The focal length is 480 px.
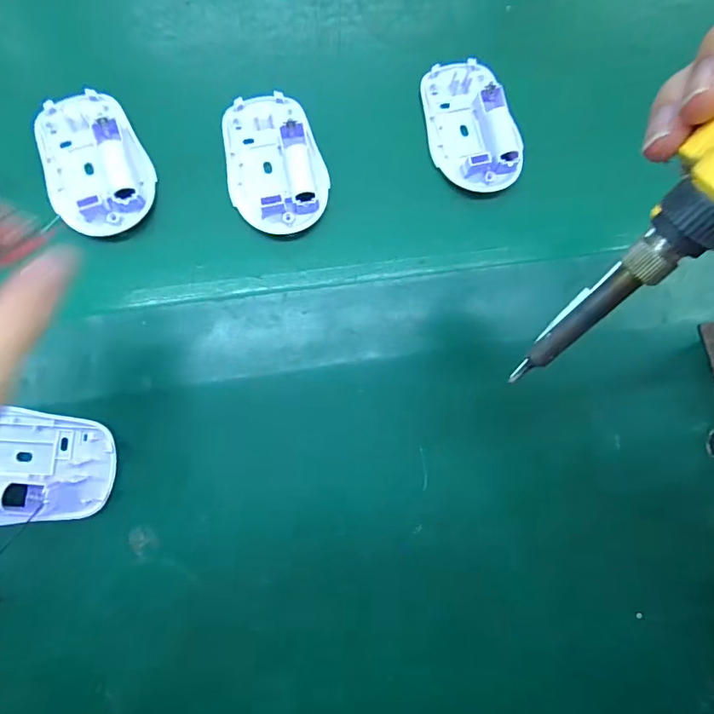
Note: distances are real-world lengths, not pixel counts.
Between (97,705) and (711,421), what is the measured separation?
0.399 m

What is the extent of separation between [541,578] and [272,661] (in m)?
0.167

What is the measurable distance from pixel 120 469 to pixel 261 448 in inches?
3.16

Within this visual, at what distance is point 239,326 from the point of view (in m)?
0.288

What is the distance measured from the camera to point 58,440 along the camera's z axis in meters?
0.269

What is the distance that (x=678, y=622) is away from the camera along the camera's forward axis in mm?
296

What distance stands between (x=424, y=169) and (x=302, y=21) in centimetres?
13.4

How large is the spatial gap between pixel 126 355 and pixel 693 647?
1.274 ft

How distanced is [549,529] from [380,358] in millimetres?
152

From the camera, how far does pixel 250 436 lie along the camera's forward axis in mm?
285

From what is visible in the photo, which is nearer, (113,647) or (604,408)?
(113,647)

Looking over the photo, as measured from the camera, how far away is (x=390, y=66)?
0.328 metres

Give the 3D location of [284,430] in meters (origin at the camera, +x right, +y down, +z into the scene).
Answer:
(-0.044, 0.045, 0.289)

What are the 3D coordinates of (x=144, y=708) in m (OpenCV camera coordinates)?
(-0.115, 0.190, 0.258)

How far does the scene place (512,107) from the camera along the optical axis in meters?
0.324

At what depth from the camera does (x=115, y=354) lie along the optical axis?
0.914ft

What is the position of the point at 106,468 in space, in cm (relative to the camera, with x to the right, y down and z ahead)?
(-14.2, 6.3, 27.0)

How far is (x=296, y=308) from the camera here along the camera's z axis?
0.958ft

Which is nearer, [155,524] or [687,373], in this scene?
[155,524]

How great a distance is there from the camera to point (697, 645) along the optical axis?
295mm

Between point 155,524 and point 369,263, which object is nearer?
point 155,524
